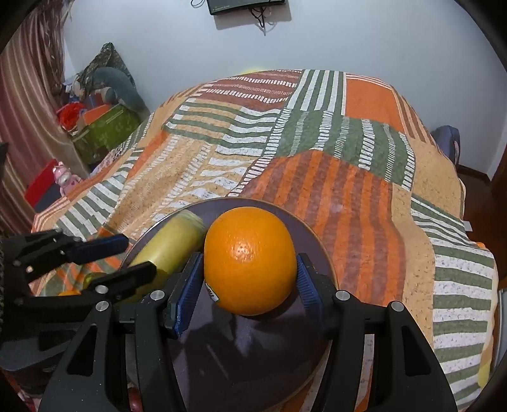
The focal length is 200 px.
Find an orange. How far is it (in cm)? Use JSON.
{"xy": [250, 261], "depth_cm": 9.3}
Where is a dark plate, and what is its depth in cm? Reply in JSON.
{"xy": [320, 254], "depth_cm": 13.0}
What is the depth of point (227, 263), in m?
0.096
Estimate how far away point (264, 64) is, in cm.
86.4
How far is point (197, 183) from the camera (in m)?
0.256
